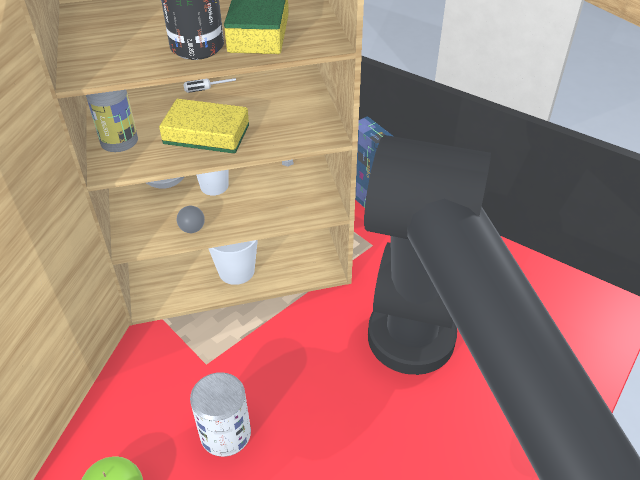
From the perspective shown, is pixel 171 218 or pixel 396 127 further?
pixel 396 127

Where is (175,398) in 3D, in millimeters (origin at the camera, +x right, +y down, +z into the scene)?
(-220, 242, 1043)

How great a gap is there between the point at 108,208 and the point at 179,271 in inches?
7.14

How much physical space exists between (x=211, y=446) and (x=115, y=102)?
49.0 centimetres

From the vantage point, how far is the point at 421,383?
1.059 m

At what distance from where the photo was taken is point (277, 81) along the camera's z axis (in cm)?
109.4

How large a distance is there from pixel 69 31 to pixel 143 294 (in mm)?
456

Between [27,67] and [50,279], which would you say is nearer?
[27,67]

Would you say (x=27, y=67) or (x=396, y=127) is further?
(x=396, y=127)

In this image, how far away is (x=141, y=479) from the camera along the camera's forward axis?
0.907 m

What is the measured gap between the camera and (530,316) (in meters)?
0.623

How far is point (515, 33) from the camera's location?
2.635 m

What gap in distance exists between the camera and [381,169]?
2.317ft

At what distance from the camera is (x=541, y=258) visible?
1.240 meters

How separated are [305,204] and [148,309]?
320 mm

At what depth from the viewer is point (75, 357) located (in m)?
0.990

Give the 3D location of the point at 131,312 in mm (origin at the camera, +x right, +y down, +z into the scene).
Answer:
(-316, 122, 1148)
